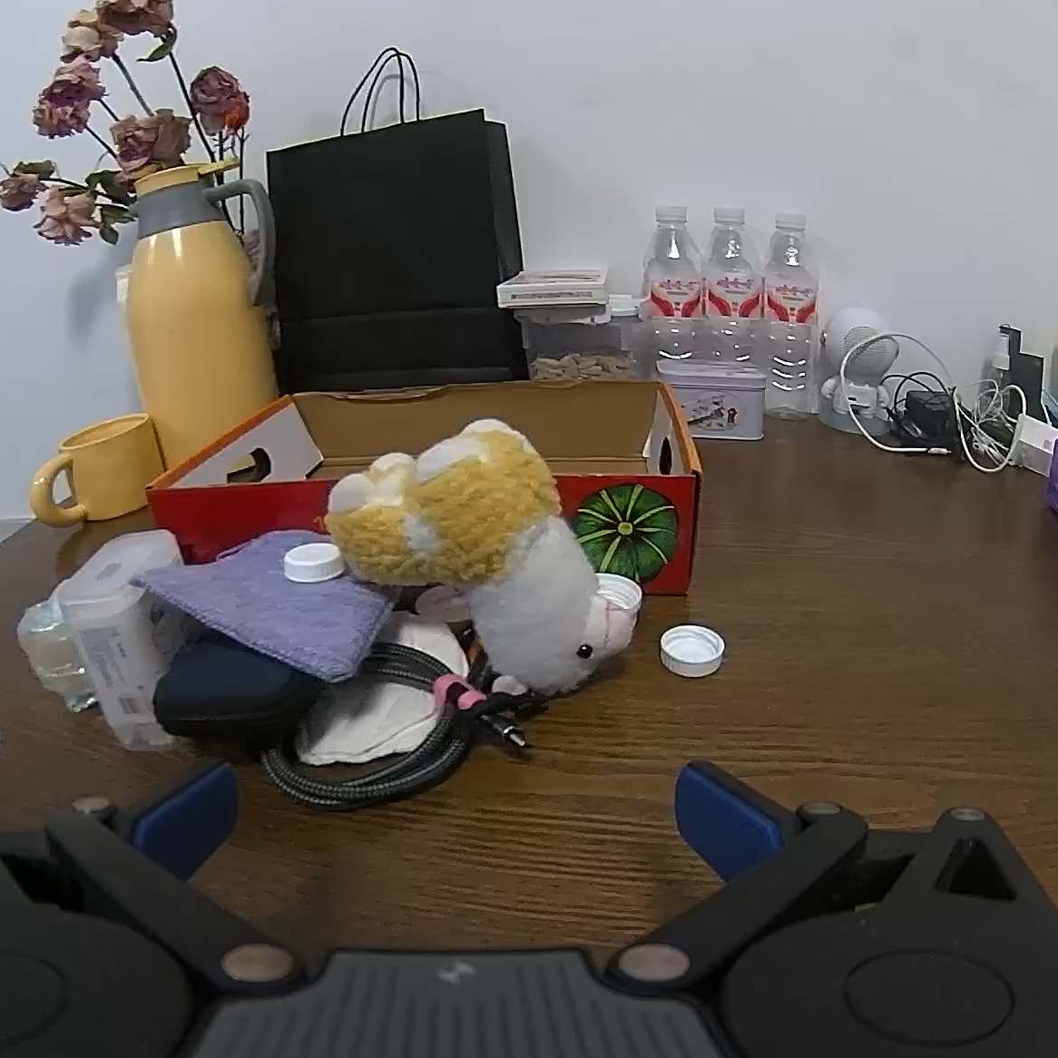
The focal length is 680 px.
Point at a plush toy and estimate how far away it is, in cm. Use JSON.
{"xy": [468, 514], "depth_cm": 24.8}
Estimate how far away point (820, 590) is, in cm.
35.1
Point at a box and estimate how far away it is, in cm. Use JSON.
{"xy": [615, 444], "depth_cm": 54.5}
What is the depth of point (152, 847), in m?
0.093
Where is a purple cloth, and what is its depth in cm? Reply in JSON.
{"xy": [318, 629], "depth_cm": 27.1}
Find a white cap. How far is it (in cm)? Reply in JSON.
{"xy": [690, 649], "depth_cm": 30.4}
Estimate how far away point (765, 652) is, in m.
0.309
